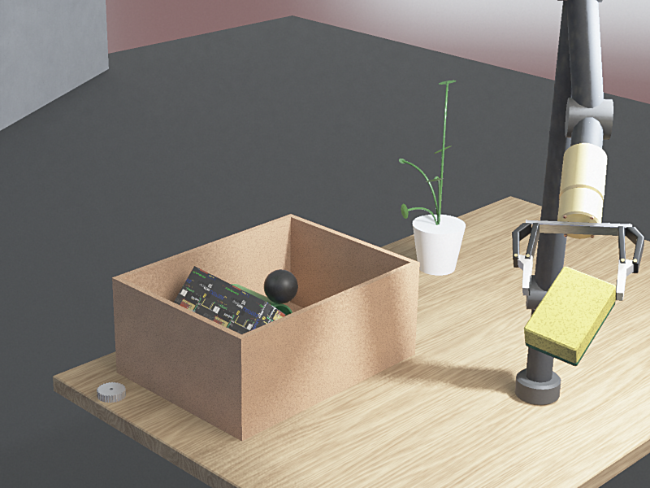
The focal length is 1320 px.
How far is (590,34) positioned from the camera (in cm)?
176.1

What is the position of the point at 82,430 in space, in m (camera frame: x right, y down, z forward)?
(-0.677, 0.520, 3.680)

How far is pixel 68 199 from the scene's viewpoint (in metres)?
5.333

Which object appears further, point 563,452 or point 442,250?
point 442,250

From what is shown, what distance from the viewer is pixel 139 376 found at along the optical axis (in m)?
2.113

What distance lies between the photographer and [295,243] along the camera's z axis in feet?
7.735

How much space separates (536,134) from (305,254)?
406.3cm

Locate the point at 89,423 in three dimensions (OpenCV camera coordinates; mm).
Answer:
(-663, 505, 3718)

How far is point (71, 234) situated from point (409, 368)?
3.023 metres

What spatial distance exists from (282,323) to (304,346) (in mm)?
74

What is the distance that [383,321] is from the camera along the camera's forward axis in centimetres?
214.4

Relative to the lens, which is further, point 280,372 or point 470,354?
point 470,354

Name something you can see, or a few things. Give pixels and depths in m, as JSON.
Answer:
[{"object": "gear", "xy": [111, 392], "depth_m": 2.071}, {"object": "sponge", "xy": [569, 315], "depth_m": 1.585}]

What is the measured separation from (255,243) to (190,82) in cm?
476.6

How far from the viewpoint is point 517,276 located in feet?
8.341

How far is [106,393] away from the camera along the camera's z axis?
6.787ft

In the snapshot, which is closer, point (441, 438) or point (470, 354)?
point (441, 438)

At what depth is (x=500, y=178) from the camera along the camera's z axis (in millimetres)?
5662
